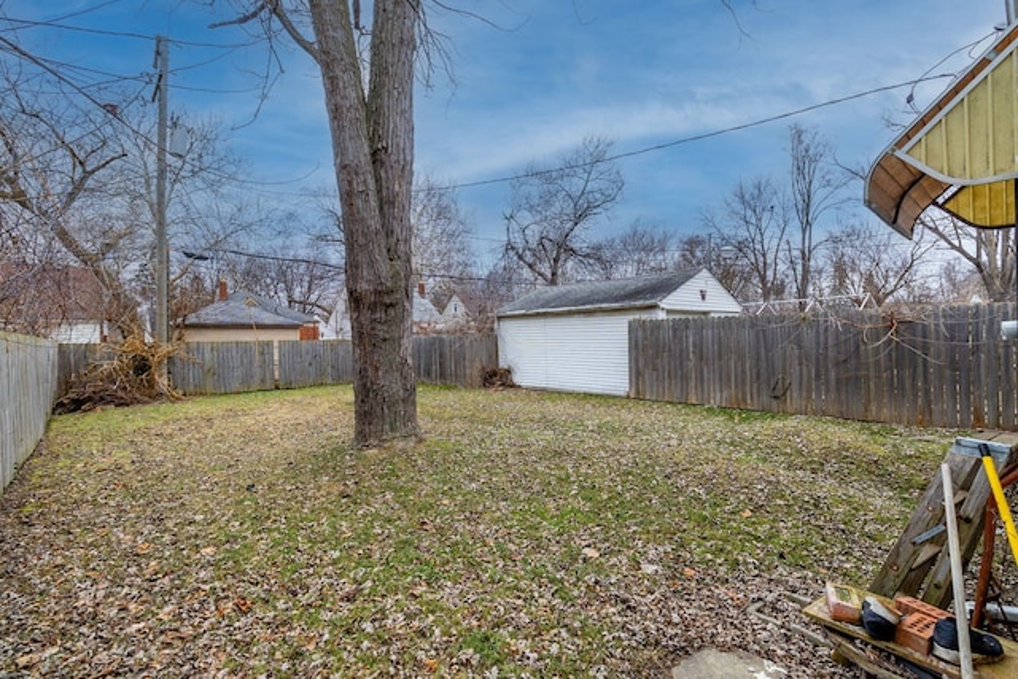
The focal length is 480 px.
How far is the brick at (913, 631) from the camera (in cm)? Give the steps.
Endpoints: (897, 627), (931, 641)
Real size: about 12.9 cm
Size in the image = sqrt((931 - 897)^2 + (641 - 627)^2) = 37 px
Distance = focal length * real size / size in the image = 480 * 12.9 / 37 = 167.4 cm
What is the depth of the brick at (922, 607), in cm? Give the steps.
Endpoints: (894, 605), (951, 613)
Real size: about 21.5 cm
Size in the image = sqrt((951 - 894)^2 + (613 - 605)^2) = 58 px
Distance = focal length * real size / size in the image = 480 * 21.5 / 58 = 177.9 cm
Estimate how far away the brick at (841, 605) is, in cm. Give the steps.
Endpoints: (843, 584), (843, 622)
Real size: about 14.5 cm
Size in the image = 622 - 584 = 38 px
Distance = focal length * real size / size in the image = 480 * 14.5 / 38 = 183.2 cm
